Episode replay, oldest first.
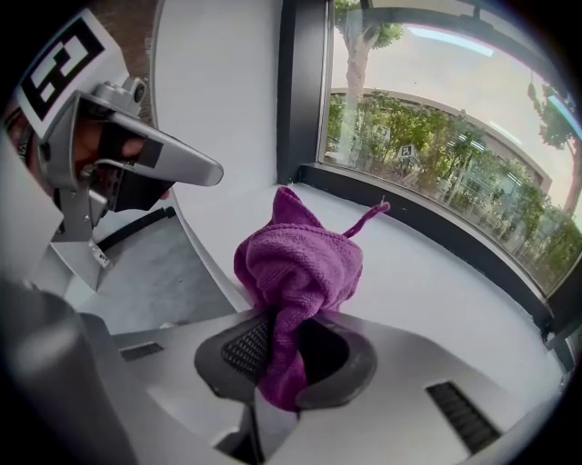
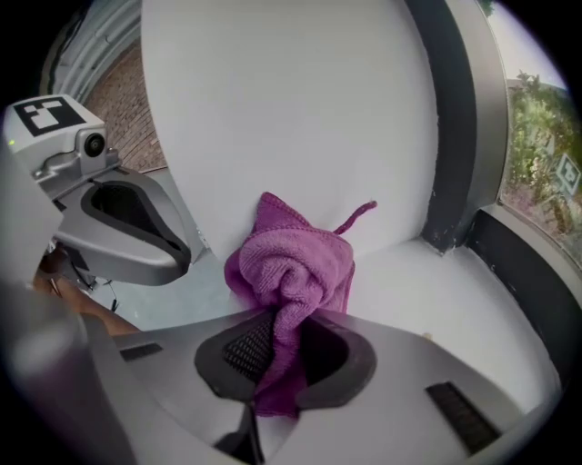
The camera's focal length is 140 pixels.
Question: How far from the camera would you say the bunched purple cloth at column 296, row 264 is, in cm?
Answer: 8.3

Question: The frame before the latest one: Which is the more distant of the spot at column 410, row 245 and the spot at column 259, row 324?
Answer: spot at column 410, row 245

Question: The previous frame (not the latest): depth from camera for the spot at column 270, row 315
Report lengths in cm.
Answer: 8.8

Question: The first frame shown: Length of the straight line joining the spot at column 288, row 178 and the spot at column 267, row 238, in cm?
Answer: 29.6

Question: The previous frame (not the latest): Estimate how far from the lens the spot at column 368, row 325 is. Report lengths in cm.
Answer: 6.2

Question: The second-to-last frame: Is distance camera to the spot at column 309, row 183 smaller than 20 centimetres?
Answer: nope

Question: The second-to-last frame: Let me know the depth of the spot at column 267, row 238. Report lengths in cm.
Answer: 8.7

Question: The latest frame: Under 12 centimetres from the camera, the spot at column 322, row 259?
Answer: yep

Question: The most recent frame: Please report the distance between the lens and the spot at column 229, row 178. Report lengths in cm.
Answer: 9.9

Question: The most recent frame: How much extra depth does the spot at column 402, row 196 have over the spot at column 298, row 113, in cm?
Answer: 3.6

